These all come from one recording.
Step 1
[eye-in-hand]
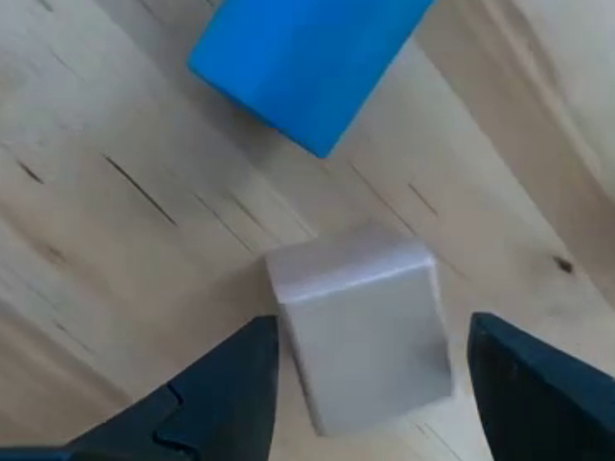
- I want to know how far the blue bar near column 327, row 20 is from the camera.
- Maybe 85 mm.
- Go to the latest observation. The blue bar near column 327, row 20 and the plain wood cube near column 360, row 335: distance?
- Roughly 54 mm in a straight line.
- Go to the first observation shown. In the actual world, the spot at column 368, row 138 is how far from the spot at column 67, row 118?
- It's about 62 mm.
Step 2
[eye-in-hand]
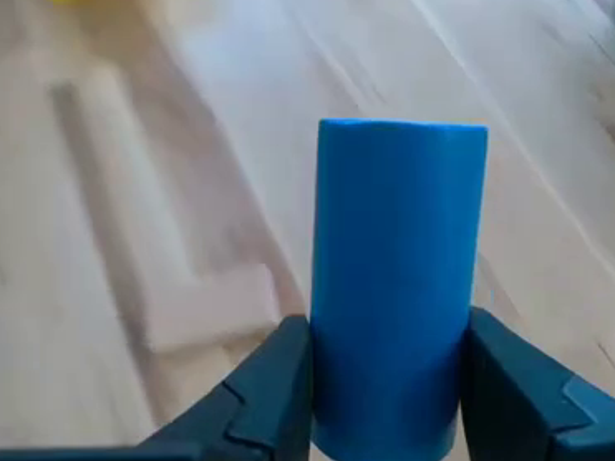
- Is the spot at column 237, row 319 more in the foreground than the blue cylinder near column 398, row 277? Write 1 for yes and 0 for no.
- 0
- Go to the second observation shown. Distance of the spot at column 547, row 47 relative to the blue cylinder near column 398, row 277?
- 267 mm or so.
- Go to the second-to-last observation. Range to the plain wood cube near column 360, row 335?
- Looks like 98 mm.
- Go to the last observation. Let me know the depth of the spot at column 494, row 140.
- The spot at column 494, row 140 sits about 283 mm away.
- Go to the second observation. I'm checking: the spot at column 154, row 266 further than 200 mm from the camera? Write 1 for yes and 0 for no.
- 1
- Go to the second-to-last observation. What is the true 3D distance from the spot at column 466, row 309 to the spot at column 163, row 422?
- approx 90 mm
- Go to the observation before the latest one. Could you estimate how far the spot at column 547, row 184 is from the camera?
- Estimated at 129 mm.
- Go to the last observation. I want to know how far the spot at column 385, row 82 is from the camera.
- The depth is 306 mm.
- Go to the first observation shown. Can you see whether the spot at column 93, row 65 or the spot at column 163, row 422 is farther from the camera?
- That's the spot at column 93, row 65.
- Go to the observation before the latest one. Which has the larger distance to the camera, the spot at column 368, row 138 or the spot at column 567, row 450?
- It would be the spot at column 368, row 138.
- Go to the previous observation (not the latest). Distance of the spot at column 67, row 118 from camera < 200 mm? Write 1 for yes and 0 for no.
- 1
